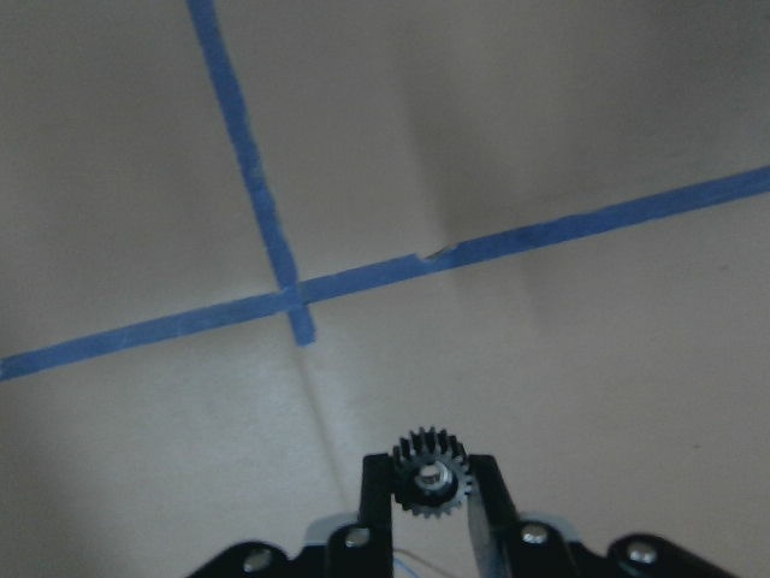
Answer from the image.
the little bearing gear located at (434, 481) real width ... 1.8 centimeters
